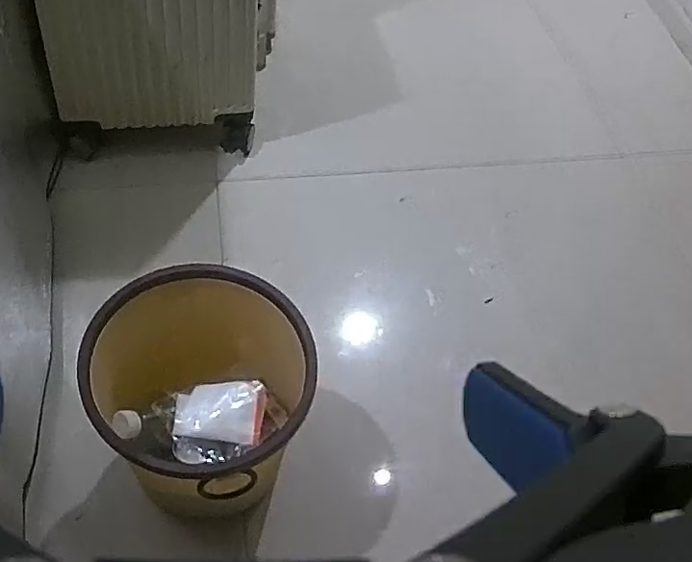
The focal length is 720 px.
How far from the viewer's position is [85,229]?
111.1 centimetres

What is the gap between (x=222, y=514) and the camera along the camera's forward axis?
2.834ft

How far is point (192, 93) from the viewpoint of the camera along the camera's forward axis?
113.5cm

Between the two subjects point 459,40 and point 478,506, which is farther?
point 459,40

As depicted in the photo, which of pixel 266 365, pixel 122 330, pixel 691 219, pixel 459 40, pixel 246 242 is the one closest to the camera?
pixel 122 330

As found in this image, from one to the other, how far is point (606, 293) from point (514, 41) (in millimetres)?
666

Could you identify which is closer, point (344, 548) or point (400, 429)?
point (344, 548)

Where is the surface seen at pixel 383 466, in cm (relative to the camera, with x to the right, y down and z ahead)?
(5.5, 25.2, 95.3)

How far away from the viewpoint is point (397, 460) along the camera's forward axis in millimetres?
960

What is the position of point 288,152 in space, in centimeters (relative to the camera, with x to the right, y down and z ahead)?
(-10.1, -22.8, 125.8)

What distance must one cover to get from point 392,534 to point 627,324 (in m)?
0.520

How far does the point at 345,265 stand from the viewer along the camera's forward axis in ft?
3.709

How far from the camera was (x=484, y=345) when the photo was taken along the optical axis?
107.5 centimetres

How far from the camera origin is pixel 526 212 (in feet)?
4.061

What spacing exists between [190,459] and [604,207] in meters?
0.879

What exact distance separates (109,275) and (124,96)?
0.301m

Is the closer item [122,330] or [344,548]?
[122,330]

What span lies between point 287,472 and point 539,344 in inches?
16.96

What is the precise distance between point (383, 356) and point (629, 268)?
18.87 inches

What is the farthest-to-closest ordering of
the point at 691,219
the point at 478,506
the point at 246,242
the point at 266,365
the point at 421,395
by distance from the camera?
the point at 691,219, the point at 246,242, the point at 421,395, the point at 478,506, the point at 266,365

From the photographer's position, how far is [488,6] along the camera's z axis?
62.92 inches

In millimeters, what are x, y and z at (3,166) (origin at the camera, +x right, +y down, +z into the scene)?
(-417, -134, 796)

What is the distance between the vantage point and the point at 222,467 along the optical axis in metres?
0.659
